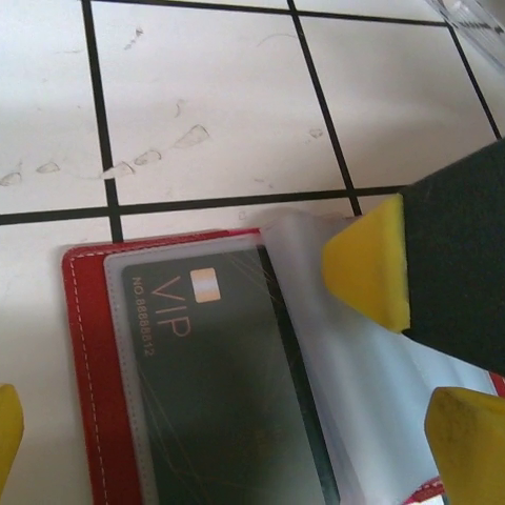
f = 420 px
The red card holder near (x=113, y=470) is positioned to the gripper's left.
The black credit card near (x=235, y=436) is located 4 centimeters from the end effector's fingertips.
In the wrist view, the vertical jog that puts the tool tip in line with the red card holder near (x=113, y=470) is 4 centimeters down.
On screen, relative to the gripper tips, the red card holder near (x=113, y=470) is lower.
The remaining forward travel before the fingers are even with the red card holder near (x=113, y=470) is 1 centimeter.
